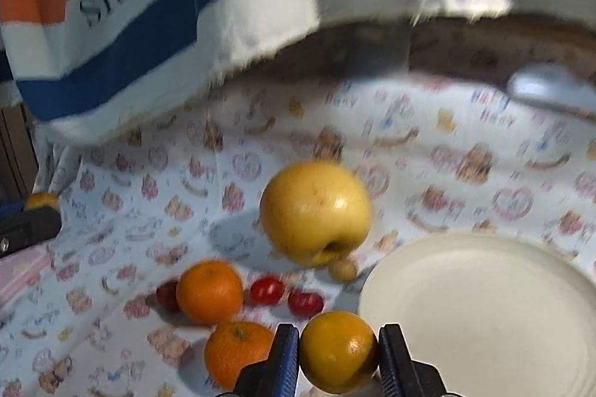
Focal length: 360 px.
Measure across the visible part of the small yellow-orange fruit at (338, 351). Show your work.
Physical span ≈ 2.8 cm
Endpoints: (338, 311), (338, 394)
Apparent span = 394 - 311 = 83 px
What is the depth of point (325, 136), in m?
0.316
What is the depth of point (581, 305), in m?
0.239
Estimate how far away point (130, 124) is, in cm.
30.4
